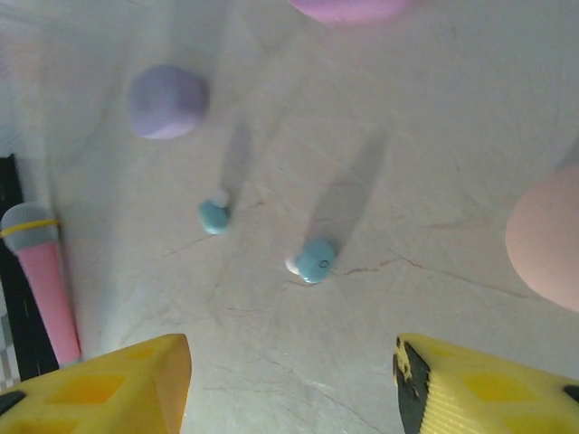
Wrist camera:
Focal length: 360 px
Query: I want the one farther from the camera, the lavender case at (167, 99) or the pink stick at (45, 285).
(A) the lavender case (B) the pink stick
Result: (B) the pink stick
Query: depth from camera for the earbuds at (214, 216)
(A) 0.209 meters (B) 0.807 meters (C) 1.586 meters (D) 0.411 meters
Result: (A) 0.209 meters
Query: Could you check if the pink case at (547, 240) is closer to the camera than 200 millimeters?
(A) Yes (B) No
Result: (A) Yes
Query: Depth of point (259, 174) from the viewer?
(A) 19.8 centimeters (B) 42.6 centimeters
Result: (A) 19.8 centimeters
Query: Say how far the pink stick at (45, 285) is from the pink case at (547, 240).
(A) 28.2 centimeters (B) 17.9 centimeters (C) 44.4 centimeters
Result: (C) 44.4 centimeters
